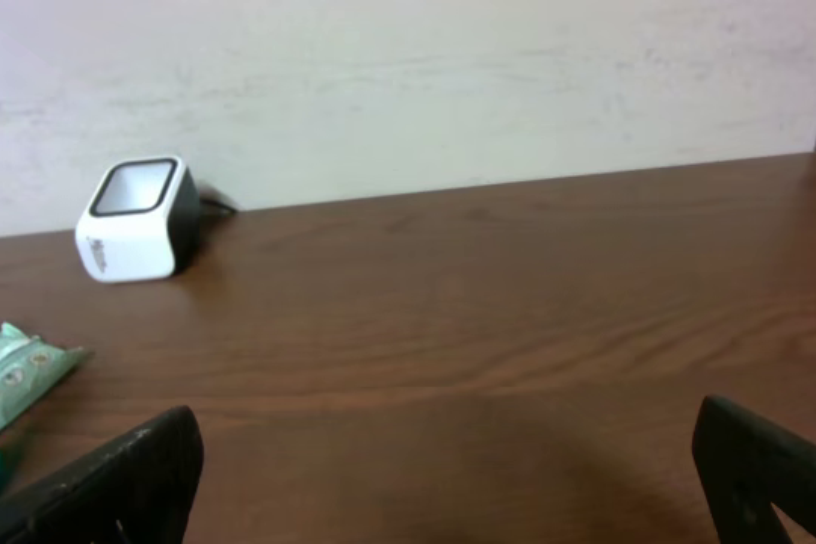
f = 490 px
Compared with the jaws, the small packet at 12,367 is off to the left.
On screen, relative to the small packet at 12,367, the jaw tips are lower.
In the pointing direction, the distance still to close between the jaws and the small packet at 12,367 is 0.20 m.
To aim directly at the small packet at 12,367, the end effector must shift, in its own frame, down.
